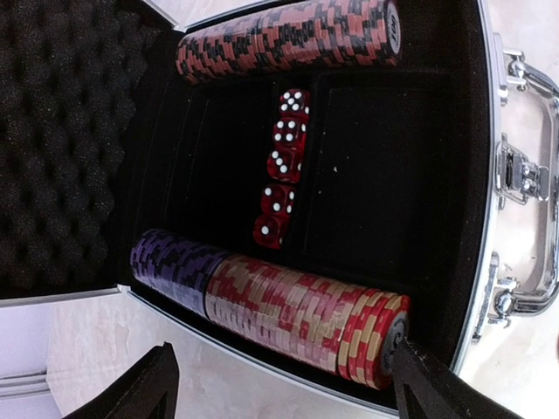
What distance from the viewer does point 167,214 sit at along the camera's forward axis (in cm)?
19.7

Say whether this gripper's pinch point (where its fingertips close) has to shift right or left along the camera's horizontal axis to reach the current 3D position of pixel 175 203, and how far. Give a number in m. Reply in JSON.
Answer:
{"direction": "left", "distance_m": 0.071}

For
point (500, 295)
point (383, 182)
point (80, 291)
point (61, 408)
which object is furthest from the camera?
point (61, 408)

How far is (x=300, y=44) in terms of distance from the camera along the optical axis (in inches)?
5.39

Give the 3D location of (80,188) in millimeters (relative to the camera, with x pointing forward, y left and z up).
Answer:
(170, 128, 14)

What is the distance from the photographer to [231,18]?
0.561 feet

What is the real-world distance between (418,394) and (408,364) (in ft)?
0.035

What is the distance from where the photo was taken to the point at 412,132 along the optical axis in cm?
13.1

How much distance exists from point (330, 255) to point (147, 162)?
0.132 metres

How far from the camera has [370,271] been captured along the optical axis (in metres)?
0.134

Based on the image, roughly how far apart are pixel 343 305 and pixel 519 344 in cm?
8.9

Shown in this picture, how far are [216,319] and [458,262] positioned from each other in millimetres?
109

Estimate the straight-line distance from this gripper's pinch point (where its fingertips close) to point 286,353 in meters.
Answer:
0.028

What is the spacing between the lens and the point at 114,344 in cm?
25.8

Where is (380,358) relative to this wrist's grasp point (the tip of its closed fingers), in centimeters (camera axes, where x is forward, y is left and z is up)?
(0.6, -3.5, -0.3)

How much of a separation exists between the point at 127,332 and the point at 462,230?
10.86 inches

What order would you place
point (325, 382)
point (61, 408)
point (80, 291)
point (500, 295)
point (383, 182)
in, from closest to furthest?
point (500, 295) < point (325, 382) < point (383, 182) < point (80, 291) < point (61, 408)

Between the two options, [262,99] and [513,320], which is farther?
[262,99]

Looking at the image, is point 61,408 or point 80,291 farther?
point 61,408

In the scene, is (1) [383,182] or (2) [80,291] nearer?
(1) [383,182]

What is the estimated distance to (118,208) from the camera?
0.193 m

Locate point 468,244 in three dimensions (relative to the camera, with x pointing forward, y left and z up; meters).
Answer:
(0.095, -0.067, -0.012)

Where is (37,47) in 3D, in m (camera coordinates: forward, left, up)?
(0.117, 0.135, 0.090)

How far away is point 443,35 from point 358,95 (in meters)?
0.054

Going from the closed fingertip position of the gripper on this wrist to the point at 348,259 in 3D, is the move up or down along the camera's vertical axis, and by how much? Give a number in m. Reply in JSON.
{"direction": "up", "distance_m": 0.027}

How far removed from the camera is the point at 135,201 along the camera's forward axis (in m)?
0.190

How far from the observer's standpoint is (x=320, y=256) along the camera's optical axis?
0.487 feet
